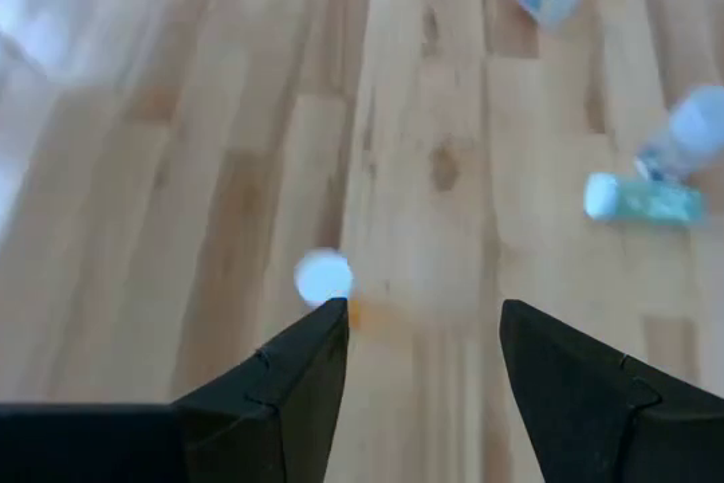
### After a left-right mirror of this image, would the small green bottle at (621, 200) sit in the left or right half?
left

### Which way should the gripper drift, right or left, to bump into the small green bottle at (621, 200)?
right

